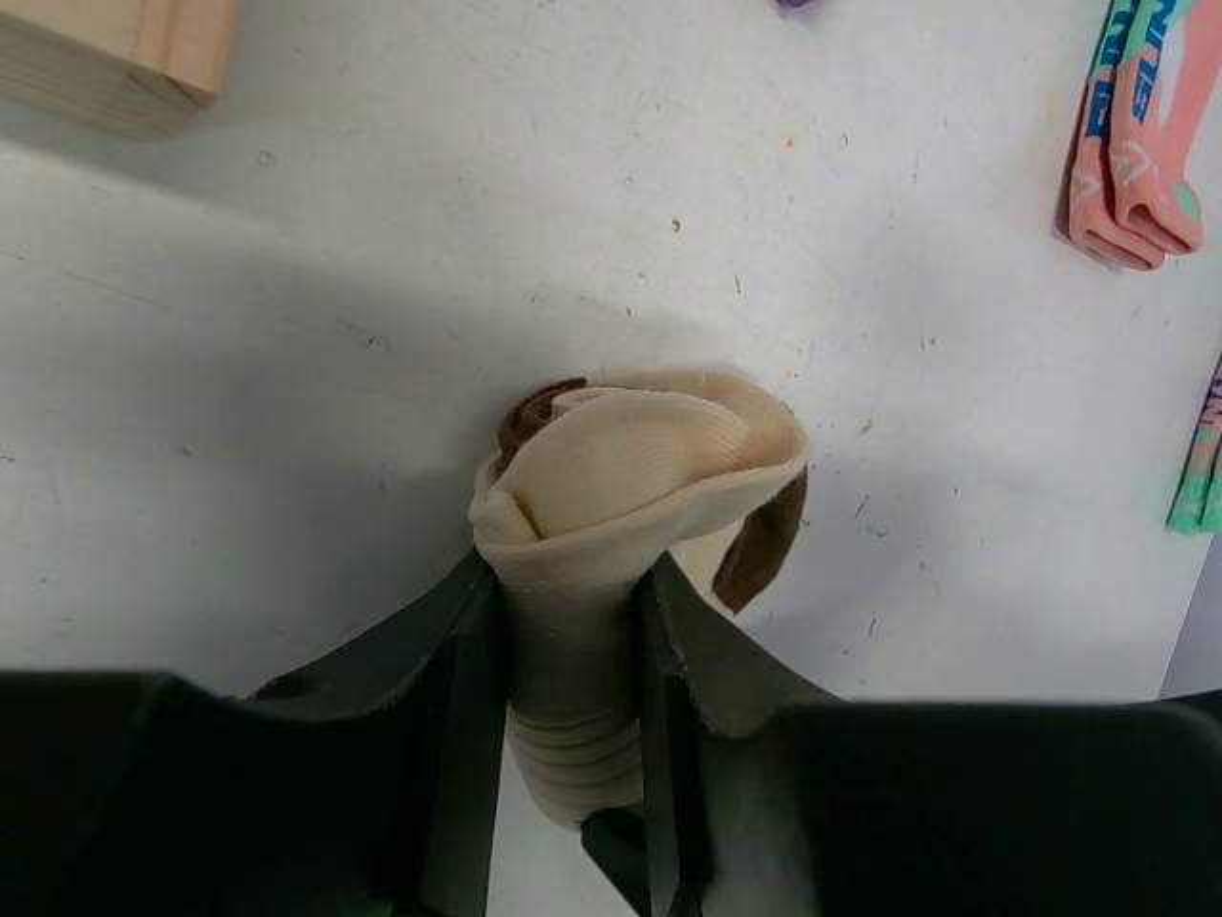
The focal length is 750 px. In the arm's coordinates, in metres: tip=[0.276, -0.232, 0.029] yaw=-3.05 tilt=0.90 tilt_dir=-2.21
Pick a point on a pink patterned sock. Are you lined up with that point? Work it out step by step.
Pink patterned sock: at (1173, 52)
Spot straight below the gripper: (523, 525)
Offset right in the picture: about 0.264 m
Offset up in the picture: about 0.134 m
Picture right, in the arm's axes = (cos(yaw), sin(yaw)) = (cos(-3.05), sin(-3.05)) = (-0.996, -0.091)
Picture up, in the arm's axes = (-sin(yaw), cos(yaw)) = (0.091, -0.996)
Move = offset right * picture right + offset up * picture up = 0.264 * (-0.996, -0.091) + 0.134 * (0.091, -0.996) = (-0.251, -0.157) m
Target = tip + move = (0.276, -0.232) + (-0.251, -0.157) = (0.025, -0.389) m
Distance to move = sqrt((-0.251)^2 + (-0.157)^2) = 0.296 m
Lined up (within 0.02 m)? 0.296 >= 0.02, so no
